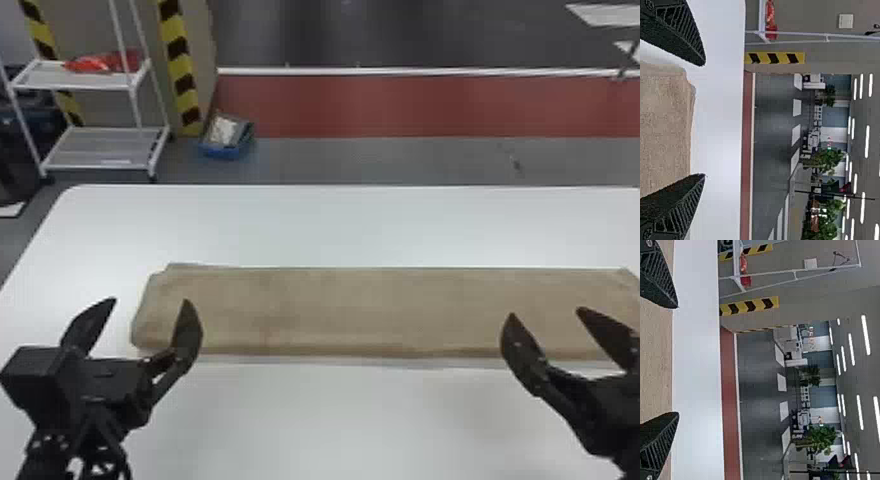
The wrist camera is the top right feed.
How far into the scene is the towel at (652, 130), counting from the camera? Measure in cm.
That's 32.0 cm.

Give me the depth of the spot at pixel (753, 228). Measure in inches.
140.8 in or so.

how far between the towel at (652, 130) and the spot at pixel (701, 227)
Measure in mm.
roughly 242 mm

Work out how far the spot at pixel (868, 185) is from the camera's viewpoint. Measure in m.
Estimated at 7.604 m.

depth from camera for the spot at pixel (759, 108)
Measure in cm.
Depth: 360.5 cm.

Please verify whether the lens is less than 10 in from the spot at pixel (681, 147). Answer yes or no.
No

